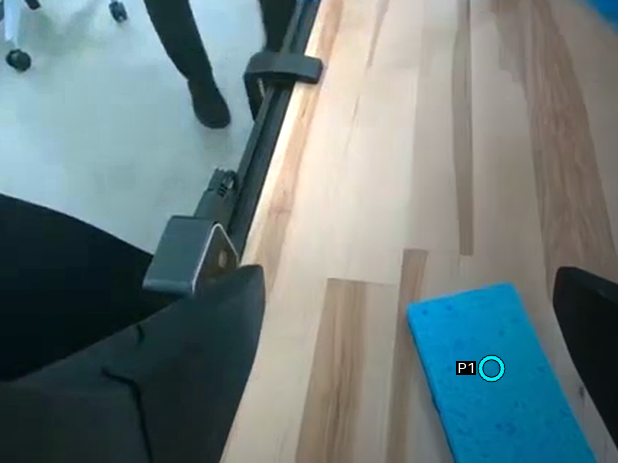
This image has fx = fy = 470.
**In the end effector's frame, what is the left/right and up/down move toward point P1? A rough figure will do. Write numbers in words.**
six centimetres right and eleven centimetres down

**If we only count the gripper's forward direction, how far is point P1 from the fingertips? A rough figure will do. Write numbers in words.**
eleven centimetres

